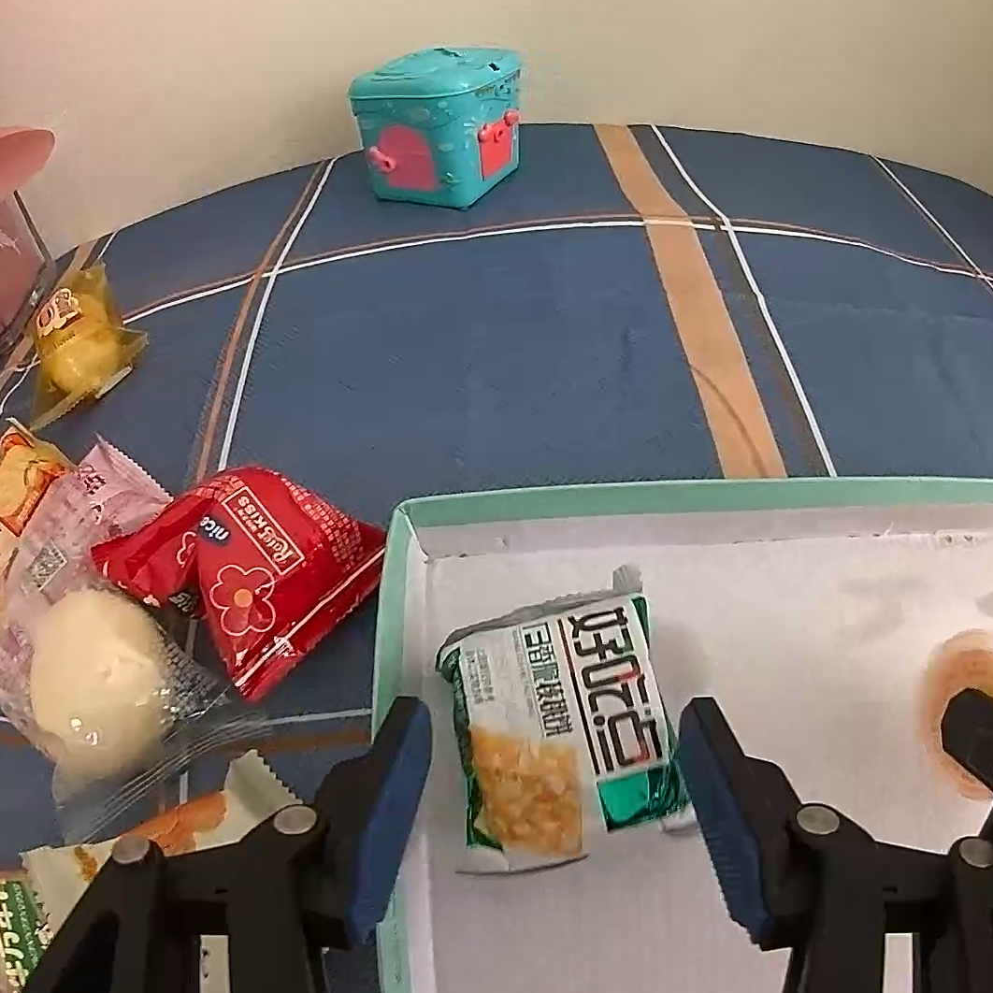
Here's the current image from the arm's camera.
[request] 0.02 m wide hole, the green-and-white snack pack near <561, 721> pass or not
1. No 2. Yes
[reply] 1
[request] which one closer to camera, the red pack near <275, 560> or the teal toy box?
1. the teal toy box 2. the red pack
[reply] 2
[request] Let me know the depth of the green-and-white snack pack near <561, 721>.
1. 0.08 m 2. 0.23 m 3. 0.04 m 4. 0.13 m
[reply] 4
